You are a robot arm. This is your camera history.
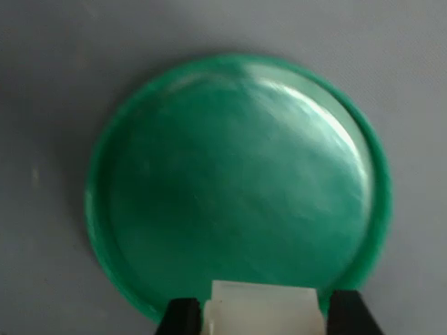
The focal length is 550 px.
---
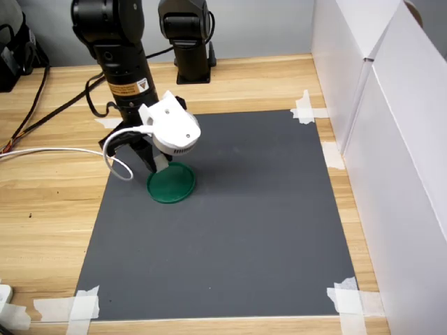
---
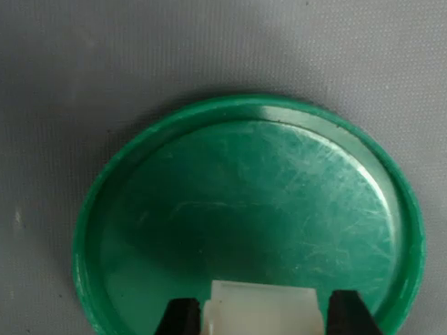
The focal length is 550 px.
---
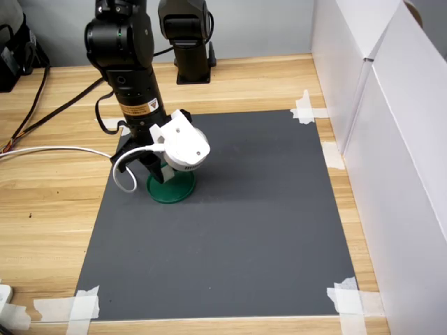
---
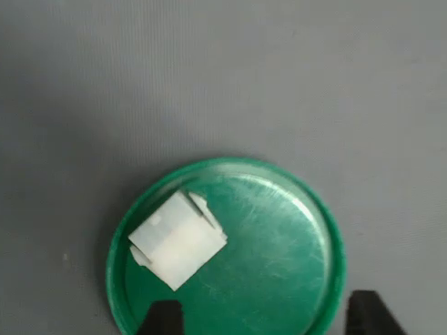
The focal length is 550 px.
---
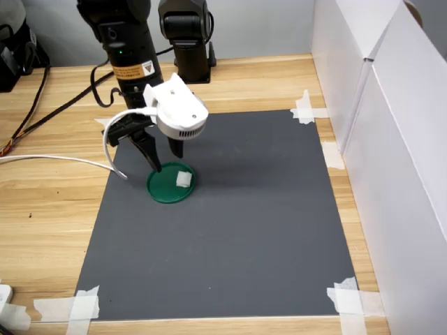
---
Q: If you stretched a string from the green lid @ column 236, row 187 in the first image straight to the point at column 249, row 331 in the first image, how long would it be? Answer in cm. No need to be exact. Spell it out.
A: five centimetres
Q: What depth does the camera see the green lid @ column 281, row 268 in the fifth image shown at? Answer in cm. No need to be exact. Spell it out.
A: twenty centimetres
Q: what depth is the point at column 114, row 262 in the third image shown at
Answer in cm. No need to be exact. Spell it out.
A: fourteen centimetres
